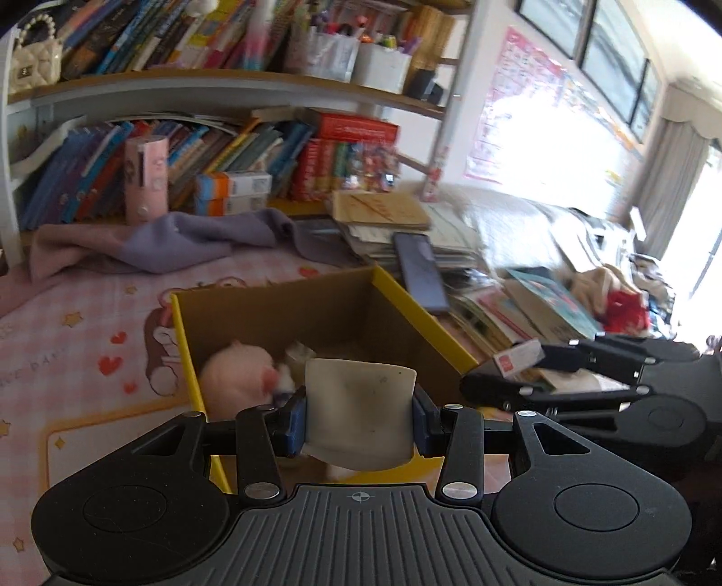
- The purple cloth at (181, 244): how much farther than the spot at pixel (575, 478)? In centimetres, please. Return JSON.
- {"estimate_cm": 42.4}
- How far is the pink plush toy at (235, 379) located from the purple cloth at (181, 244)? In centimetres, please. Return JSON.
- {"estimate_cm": 32.5}
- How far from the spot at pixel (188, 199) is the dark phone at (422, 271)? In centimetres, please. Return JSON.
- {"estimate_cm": 47.7}
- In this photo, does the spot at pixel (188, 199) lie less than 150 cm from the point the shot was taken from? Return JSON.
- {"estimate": true}
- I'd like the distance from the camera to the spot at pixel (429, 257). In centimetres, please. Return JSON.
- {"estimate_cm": 57.8}
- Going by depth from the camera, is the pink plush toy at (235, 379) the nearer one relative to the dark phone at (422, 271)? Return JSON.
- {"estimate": true}
